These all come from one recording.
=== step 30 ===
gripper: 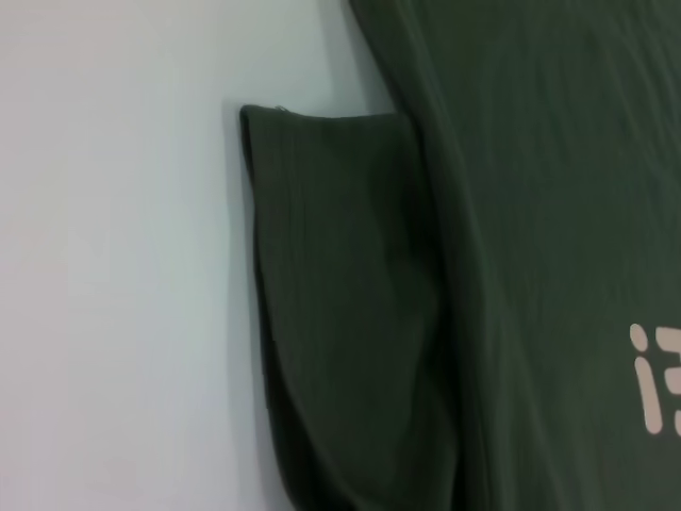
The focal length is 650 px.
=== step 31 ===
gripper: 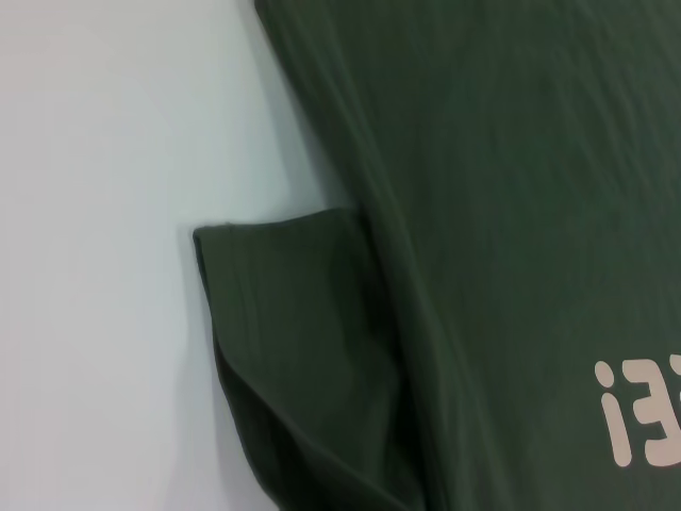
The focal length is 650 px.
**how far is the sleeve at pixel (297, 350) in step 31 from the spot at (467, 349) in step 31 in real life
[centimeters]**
8.5 cm

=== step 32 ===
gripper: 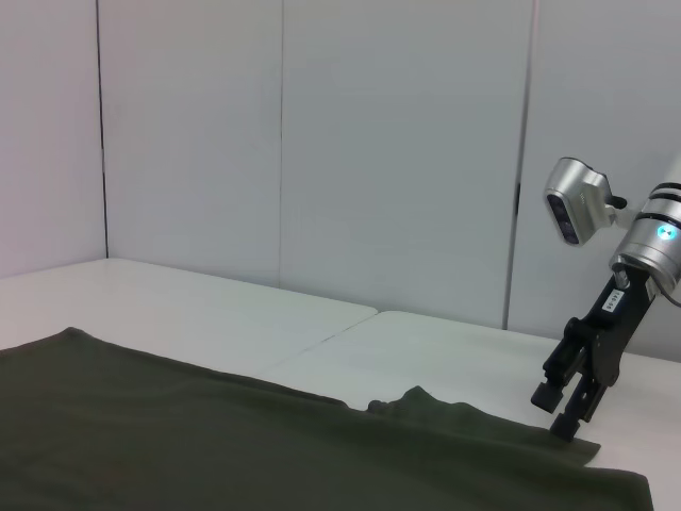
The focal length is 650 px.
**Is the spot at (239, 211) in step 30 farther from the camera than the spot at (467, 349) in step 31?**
no

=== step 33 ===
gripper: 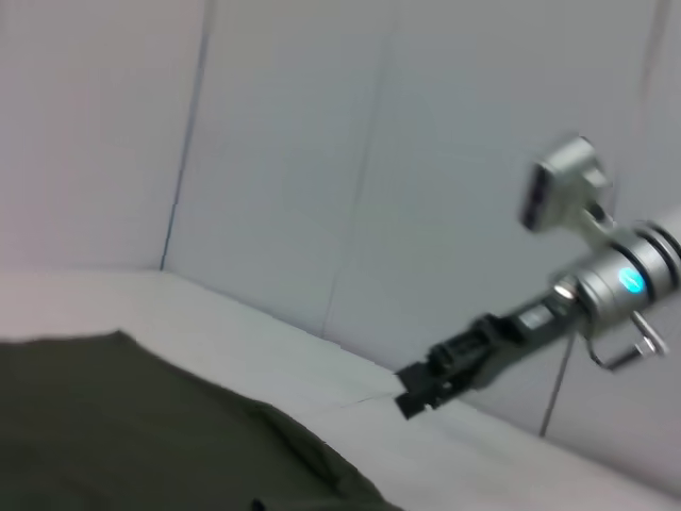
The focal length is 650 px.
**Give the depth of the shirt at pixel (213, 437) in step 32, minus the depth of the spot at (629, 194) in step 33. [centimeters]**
-26.8 cm

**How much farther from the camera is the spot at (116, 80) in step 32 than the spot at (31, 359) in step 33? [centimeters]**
48.9 cm

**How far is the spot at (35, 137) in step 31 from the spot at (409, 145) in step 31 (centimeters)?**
17.1 cm

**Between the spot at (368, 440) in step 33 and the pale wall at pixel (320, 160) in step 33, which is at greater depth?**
the pale wall at pixel (320, 160) in step 33

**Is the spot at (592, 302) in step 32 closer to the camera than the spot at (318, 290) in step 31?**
no

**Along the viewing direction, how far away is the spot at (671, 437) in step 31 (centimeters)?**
33.8 cm

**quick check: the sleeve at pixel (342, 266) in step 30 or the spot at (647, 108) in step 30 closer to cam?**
the sleeve at pixel (342, 266) in step 30

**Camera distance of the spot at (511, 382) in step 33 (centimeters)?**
90.4 cm

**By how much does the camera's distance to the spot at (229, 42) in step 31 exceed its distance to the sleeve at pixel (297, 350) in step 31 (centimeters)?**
5.0 cm

